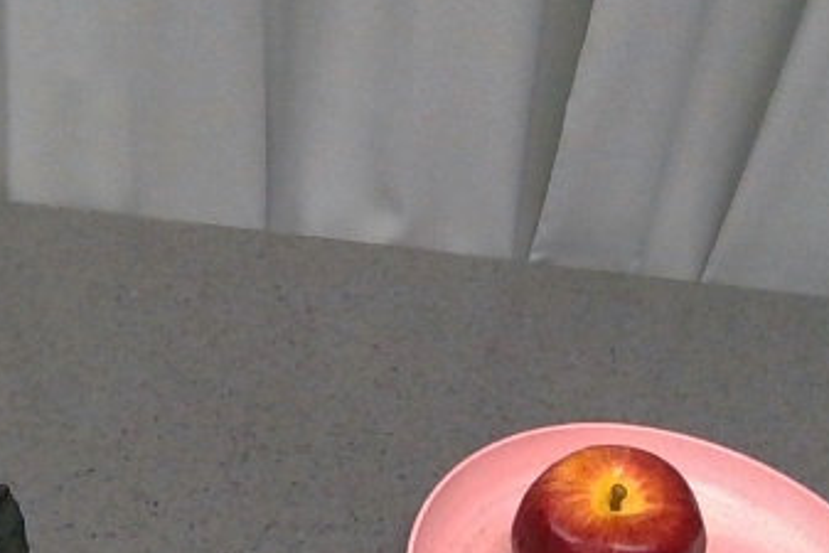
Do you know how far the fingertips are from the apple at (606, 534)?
Approx. 0.318 m
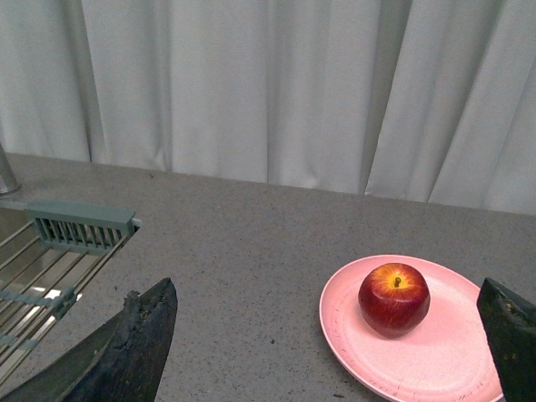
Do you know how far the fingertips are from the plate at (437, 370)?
Approx. 0.362 m
